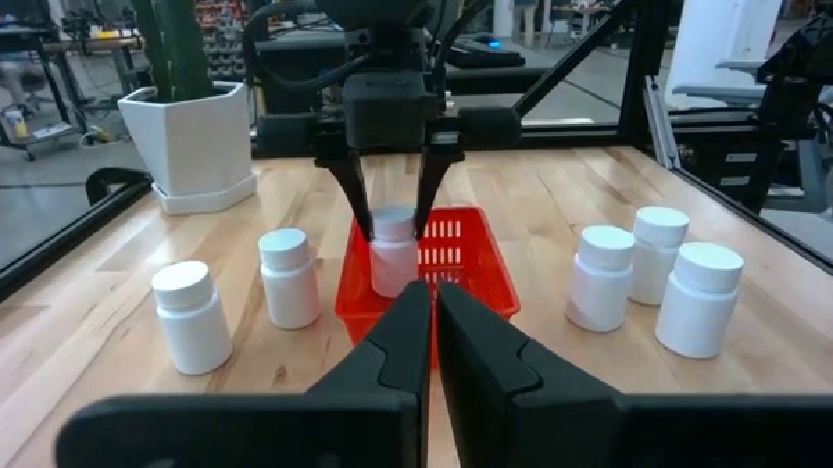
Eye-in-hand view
In which direction and by how much should the end effector translate sideways to align with the white bottle cap at (661, 222)? For the white bottle cap at (661, 222): 15.6 cm to the right.
left or right to line up w/ the red basket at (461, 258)? Easy: right.
how far ahead of the gripper tips is the red basket along its axis Estimated 22.9 cm.
Looking down the gripper's axis, how far ahead of the tips is the white bottle cap at (661, 222)? 16.5 cm along the approach axis.
